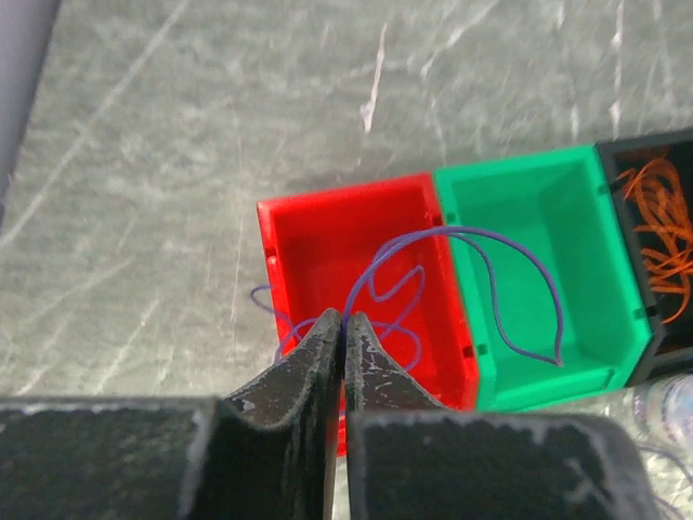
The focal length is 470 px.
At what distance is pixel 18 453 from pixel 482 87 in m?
0.443

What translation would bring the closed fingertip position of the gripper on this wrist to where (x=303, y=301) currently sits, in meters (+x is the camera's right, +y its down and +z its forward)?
(-0.034, 0.015, 0.225)

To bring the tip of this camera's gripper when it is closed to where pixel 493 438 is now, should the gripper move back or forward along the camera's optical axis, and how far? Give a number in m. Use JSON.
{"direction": "back", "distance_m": 0.117}

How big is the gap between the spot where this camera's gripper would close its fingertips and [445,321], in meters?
0.184

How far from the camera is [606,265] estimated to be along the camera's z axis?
1.048 ft

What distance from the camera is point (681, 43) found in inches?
17.03

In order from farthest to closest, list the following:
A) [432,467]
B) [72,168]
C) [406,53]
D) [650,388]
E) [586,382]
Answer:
[406,53] → [72,168] → [650,388] → [586,382] → [432,467]

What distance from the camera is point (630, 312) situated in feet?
1.002

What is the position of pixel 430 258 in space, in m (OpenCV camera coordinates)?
(0.060, -0.001, 0.333)

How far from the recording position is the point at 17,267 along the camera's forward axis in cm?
37.4

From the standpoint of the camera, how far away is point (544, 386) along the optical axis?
32.8 centimetres

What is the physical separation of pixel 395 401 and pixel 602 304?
0.311m

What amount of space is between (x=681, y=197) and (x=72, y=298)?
1.670 ft

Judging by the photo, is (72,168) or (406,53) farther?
(406,53)

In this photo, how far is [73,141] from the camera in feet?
1.290

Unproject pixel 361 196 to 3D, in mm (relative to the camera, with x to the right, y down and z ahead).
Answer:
(10, -42, 312)

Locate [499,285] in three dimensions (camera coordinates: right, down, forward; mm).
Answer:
(128, 21, 384)

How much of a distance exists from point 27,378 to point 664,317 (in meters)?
0.510

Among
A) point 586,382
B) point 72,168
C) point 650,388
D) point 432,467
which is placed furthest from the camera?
point 72,168

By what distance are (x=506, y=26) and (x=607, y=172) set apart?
0.631 feet

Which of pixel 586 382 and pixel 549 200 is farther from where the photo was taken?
pixel 549 200

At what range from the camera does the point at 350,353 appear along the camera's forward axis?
105 millimetres

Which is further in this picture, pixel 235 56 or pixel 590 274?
pixel 235 56

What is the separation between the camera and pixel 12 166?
393mm

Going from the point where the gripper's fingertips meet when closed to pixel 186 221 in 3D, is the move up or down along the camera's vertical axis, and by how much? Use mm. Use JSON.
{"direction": "up", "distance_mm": 49}

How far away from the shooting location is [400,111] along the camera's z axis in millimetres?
409

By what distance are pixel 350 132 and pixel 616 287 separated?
9.49 inches
